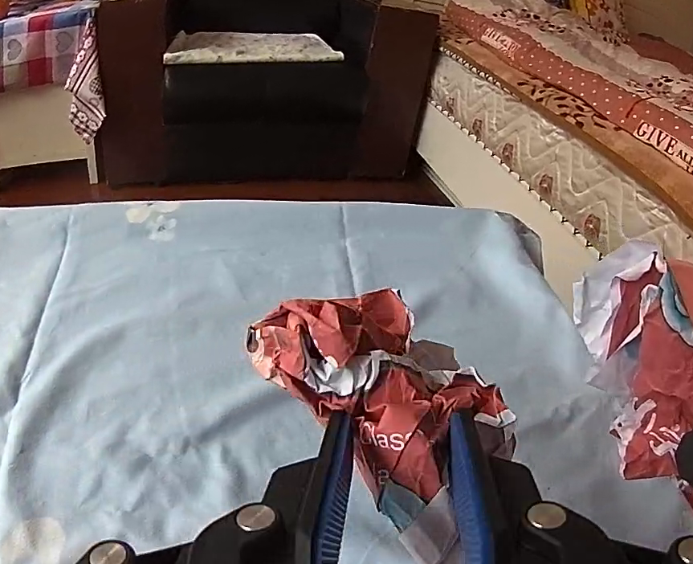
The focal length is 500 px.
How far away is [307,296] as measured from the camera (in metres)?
0.312

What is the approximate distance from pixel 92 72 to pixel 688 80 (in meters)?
1.405

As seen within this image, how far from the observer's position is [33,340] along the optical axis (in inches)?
9.98

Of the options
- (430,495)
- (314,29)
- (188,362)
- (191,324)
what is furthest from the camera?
(314,29)

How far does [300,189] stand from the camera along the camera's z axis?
4.610 ft

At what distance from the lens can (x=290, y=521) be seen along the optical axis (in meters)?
0.083

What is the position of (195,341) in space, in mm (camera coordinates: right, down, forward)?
(-86, 33, 271)

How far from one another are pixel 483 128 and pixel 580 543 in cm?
117.1

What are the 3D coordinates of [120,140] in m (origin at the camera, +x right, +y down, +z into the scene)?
(-0.622, -0.386, 1.216)

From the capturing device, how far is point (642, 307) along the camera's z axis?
13.4cm

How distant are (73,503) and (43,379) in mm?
79

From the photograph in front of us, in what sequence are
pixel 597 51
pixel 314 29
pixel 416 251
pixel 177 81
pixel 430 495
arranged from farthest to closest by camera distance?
pixel 314 29 → pixel 177 81 → pixel 597 51 → pixel 416 251 → pixel 430 495

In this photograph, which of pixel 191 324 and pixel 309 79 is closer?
pixel 191 324

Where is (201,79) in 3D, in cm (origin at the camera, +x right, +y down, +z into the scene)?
(-37.8, -51.2, 115.0)

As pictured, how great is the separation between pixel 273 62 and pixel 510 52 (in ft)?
1.949

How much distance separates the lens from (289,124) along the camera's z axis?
4.271 ft

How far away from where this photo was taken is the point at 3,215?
12.52 inches

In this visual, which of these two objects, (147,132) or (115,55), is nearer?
(115,55)

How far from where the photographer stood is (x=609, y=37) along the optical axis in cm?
154.4

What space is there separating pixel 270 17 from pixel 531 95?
3.236ft

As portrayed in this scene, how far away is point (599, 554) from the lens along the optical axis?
0.062m

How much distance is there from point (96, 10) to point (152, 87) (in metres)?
0.265

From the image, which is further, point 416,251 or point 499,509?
point 416,251
